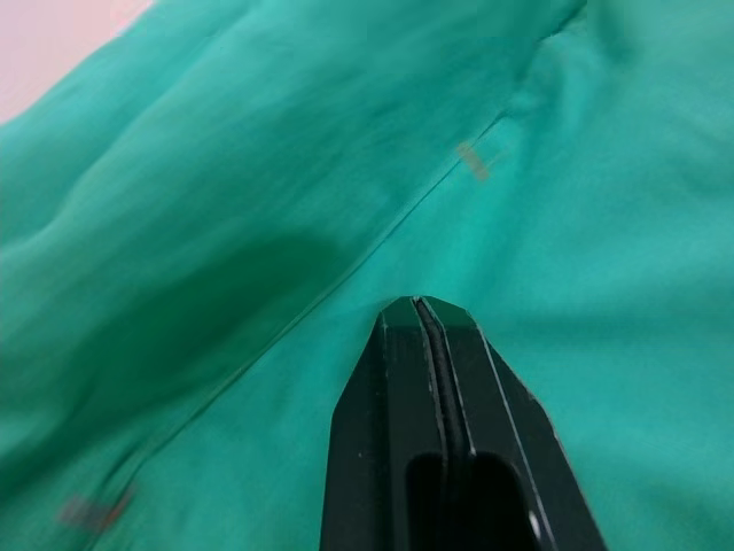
Comparing how far the spot at (648, 106) and the spot at (72, 414) are from the camera, the farther is the spot at (648, 106).
The distance from the camera to the spot at (172, 483) is 0.09 meters.
The distance from the spot at (234, 533) to the spot at (267, 237) is 0.06 meters.
Along the camera's viewing axis, the spot at (267, 237) is 0.09 meters out.
Between the spot at (72, 414) and the spot at (507, 162), the distance is 0.11 meters.
